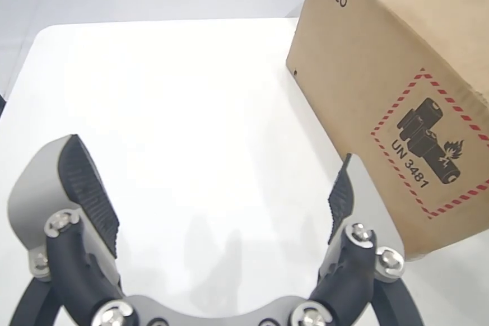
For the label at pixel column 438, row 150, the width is 0.096 m.
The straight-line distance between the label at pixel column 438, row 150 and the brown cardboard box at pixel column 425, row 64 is 0.068 m.
